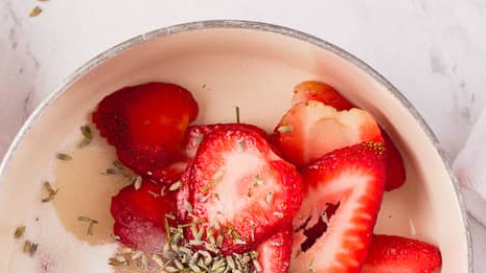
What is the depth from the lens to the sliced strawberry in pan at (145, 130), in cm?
76.7
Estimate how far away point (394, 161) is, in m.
0.766
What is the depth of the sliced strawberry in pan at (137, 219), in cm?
77.0
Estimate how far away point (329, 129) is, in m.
0.762
